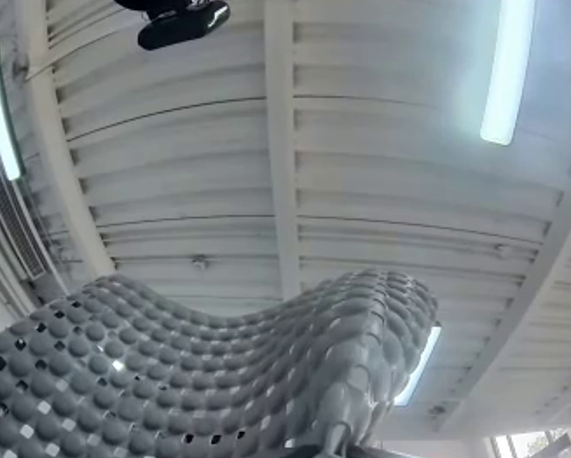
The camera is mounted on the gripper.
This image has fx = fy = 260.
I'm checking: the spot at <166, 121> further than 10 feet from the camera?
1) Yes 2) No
2
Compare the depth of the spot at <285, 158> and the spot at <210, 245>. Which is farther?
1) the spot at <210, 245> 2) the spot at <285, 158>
1
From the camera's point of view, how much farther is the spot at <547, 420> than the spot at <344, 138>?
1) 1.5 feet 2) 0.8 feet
1
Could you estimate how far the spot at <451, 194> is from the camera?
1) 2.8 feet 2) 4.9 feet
2
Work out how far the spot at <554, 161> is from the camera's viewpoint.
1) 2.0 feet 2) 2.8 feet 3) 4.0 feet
3
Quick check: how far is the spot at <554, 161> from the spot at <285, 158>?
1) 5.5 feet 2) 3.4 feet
1
